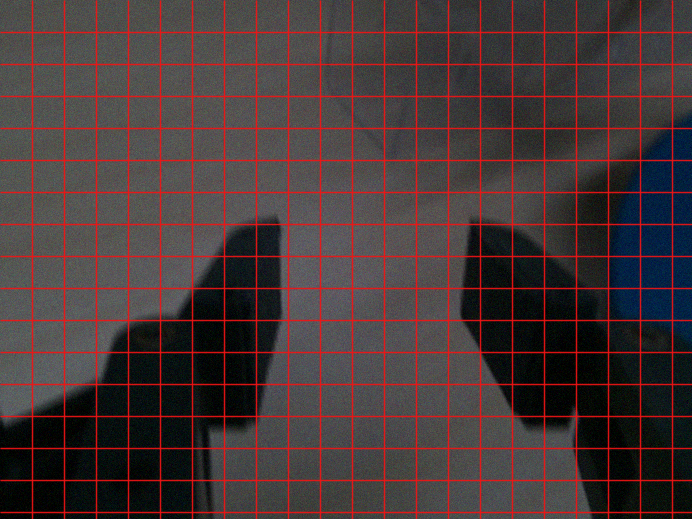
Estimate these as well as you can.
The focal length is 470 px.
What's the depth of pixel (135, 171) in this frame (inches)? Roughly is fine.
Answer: ~8 inches
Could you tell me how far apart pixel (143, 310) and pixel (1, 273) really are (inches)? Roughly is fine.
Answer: ~2 inches
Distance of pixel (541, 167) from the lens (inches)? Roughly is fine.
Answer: ~10 inches
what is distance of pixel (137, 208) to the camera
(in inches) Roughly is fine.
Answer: ~8 inches
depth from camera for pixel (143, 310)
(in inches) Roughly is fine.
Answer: ~7 inches
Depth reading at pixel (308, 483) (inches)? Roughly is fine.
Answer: ~6 inches
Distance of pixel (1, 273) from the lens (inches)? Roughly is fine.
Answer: ~7 inches
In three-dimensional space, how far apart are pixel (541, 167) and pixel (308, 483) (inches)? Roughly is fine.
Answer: ~8 inches
